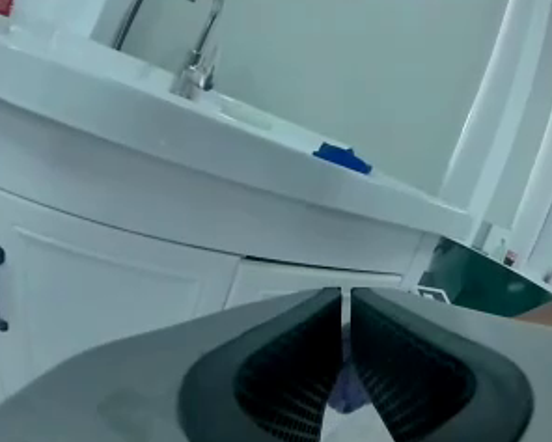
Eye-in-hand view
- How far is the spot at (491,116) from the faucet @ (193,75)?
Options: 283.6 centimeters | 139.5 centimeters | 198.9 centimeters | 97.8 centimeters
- 139.5 centimeters
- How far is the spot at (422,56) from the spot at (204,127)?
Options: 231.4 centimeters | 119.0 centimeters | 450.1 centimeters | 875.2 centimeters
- 119.0 centimeters
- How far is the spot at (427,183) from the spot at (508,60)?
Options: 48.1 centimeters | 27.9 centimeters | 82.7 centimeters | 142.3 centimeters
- 82.7 centimeters
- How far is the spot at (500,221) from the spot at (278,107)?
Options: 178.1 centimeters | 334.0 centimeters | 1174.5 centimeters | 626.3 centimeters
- 178.1 centimeters
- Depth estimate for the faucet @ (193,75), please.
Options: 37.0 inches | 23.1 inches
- 23.1 inches
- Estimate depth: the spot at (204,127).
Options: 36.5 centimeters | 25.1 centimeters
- 25.1 centimeters
